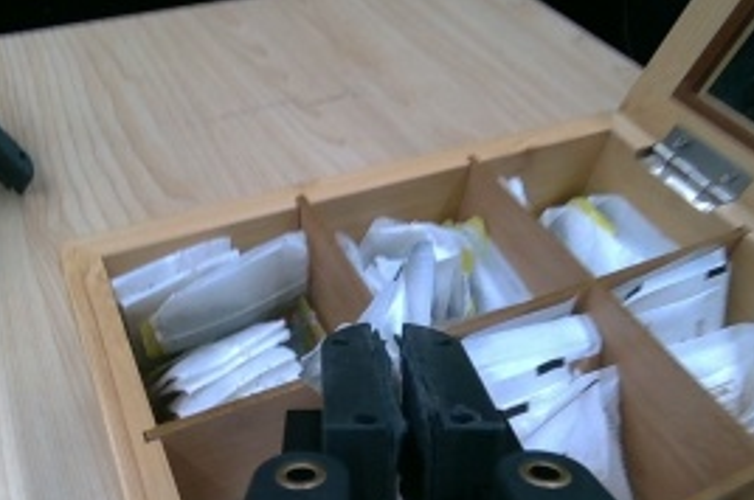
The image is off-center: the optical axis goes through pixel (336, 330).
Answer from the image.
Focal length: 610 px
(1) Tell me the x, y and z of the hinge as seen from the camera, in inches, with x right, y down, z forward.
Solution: (5.3, -2.6, 9.3)
